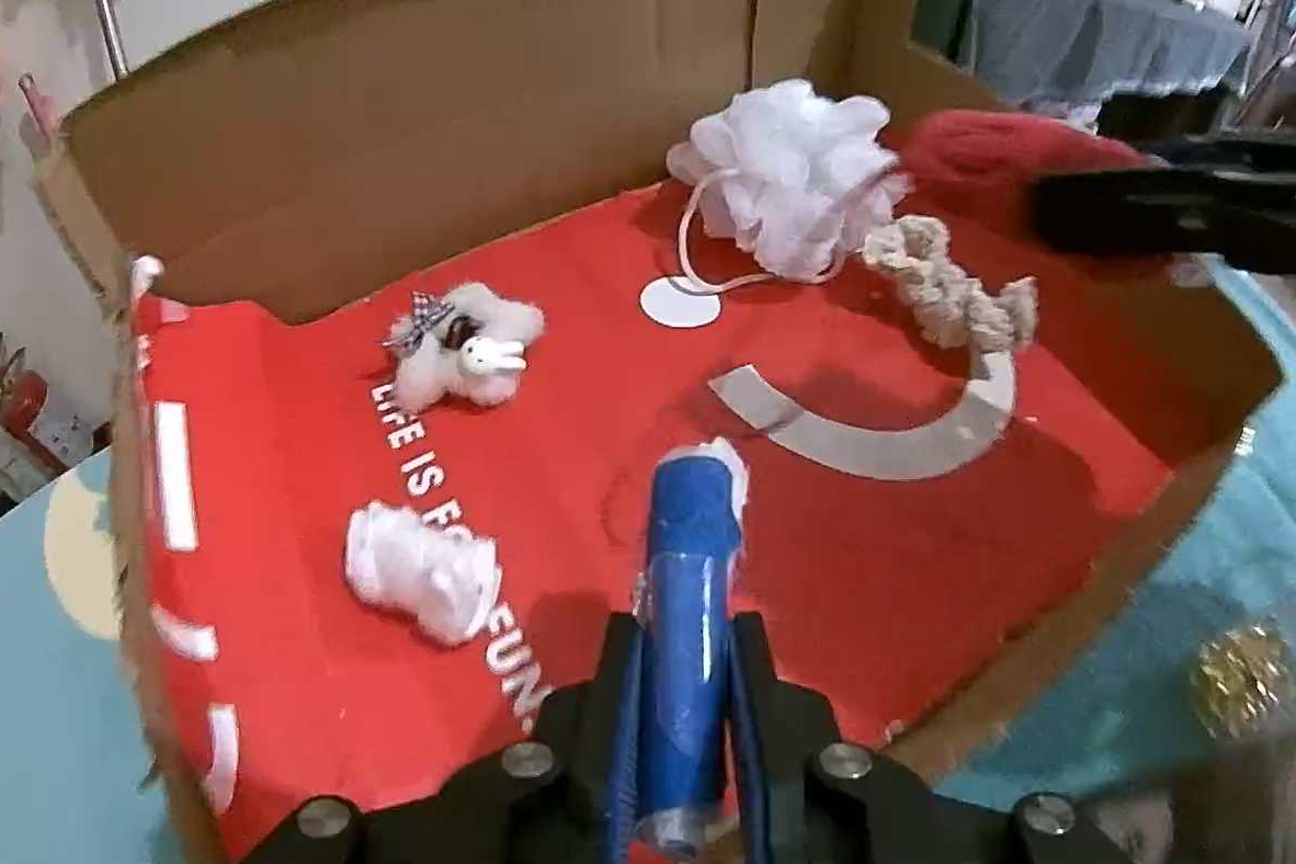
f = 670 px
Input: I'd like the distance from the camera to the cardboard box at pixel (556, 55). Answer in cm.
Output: around 22.9 centimetres
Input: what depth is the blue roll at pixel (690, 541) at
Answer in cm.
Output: around 11.8 centimetres
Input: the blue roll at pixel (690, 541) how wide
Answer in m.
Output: around 0.015 metres
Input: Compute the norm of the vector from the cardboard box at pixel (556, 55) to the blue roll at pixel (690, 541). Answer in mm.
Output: around 214 millimetres
